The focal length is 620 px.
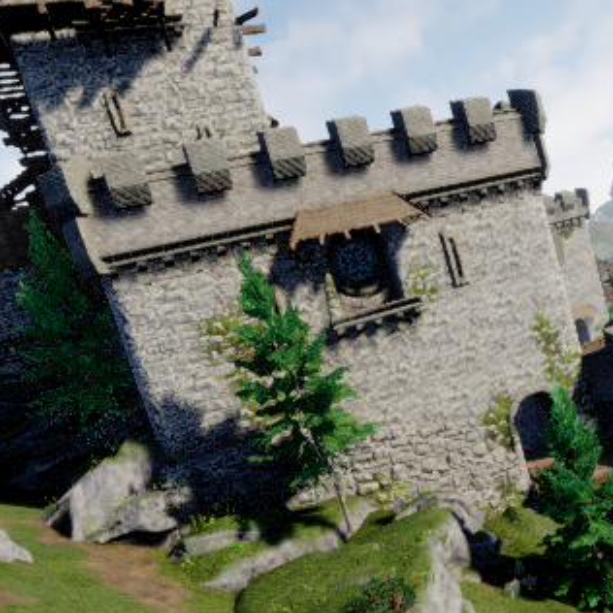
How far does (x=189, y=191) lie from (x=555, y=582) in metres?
20.0

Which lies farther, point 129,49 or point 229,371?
point 129,49

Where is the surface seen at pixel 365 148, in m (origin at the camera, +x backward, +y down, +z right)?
(-27.07, -6.48, 2.69)

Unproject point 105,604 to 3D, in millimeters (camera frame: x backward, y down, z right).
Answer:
(-17820, 8388, -5487)

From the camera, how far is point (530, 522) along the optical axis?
80.3 ft

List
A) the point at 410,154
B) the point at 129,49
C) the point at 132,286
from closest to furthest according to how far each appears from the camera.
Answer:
the point at 132,286, the point at 410,154, the point at 129,49

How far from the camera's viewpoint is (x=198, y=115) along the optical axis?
32.5m

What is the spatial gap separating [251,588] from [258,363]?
25.2ft

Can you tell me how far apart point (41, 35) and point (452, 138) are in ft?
60.7

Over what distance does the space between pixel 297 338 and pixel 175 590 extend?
31.2 ft

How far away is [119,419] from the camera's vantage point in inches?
1414

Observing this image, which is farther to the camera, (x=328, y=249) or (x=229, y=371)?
(x=328, y=249)

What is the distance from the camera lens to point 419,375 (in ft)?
89.2

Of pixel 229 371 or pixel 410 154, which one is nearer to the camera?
pixel 229 371

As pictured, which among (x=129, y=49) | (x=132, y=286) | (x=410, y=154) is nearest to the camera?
(x=132, y=286)

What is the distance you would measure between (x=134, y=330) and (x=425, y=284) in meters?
12.1

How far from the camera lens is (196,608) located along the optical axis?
18987mm

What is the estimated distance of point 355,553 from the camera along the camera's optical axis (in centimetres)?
1977

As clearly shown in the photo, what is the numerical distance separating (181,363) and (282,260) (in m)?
5.78

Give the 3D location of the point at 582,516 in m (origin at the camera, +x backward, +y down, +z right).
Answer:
(-19.59, 7.32, 9.60)

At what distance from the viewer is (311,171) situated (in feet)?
88.7

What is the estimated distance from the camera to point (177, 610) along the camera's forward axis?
1856cm

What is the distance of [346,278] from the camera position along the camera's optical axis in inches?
1103
